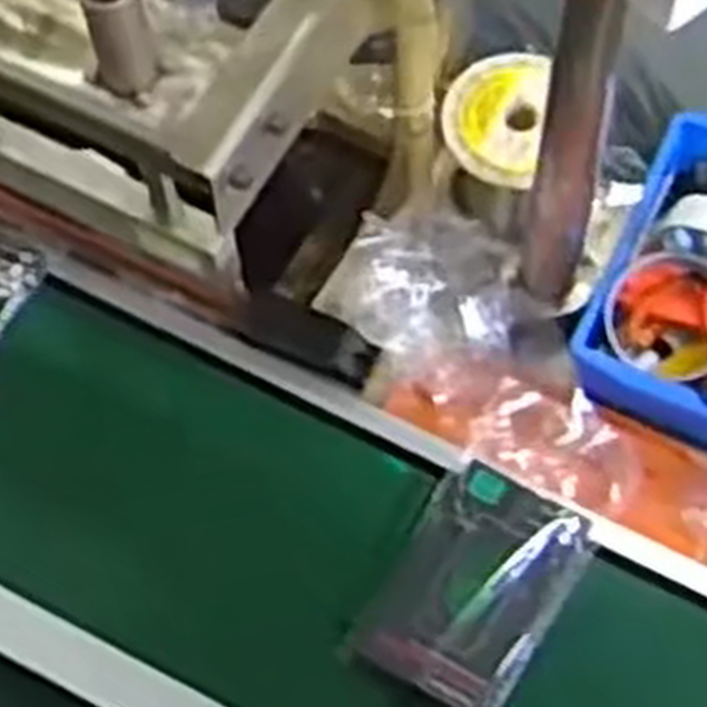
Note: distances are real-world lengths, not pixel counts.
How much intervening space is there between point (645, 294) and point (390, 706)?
0.323 meters

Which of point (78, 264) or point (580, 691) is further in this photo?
point (78, 264)

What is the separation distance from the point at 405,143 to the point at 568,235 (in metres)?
0.124

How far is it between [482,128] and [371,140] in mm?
75

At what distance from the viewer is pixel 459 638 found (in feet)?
2.527

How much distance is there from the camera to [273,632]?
79.2cm

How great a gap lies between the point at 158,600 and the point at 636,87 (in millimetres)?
1036

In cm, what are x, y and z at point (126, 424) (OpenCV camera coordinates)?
(-13.4, 4.2, 85.3)

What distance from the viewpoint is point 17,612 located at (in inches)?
29.22

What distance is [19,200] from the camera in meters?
0.898

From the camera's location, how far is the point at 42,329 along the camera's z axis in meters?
0.871

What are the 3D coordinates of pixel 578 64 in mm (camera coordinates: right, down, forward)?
(114, -145, 759)

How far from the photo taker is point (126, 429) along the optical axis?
0.852 metres

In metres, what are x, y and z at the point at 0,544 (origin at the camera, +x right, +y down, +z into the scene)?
(-0.204, 0.110, 0.829)

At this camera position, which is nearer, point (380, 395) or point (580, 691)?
point (580, 691)

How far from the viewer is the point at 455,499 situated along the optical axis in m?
0.808

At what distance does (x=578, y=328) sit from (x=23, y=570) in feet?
1.199

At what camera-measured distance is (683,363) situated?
3.011ft

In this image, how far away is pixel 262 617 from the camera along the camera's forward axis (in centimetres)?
79.7

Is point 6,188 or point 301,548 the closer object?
point 301,548

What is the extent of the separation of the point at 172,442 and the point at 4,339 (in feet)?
0.393
